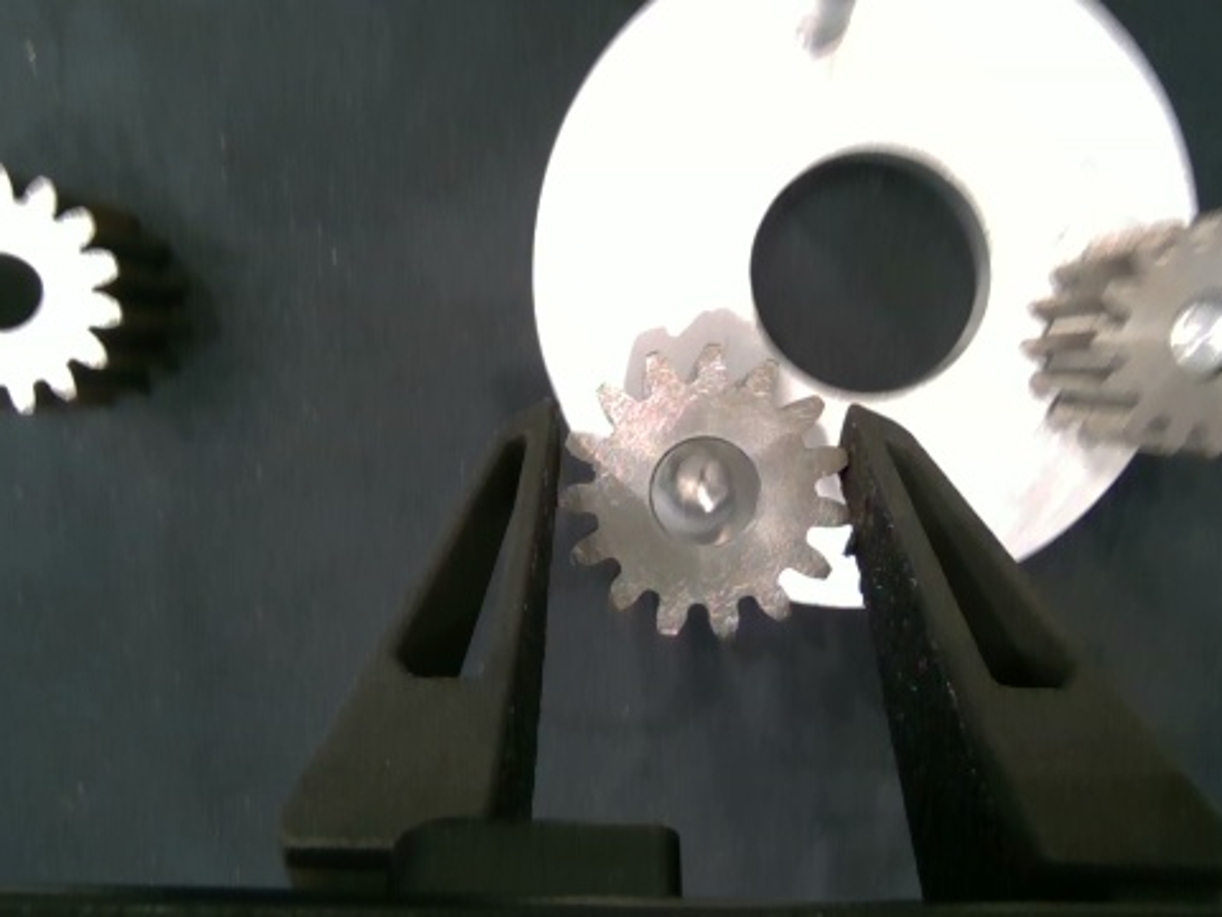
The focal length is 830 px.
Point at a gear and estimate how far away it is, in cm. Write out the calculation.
Location: (706, 505)
Edges: (696, 605), (718, 348)
Apparent span = √((718 - 696)² + (605 - 348)²) = 258 px
Real span ≈ 3.6 cm
Depth = focal length × real span / apparent span = 830 × 3.6 / 258 = 11.6 cm
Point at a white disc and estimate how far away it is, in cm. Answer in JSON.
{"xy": [999, 90], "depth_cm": 16.7}
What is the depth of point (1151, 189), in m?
0.170
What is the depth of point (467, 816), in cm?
6.6
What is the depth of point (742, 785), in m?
0.188
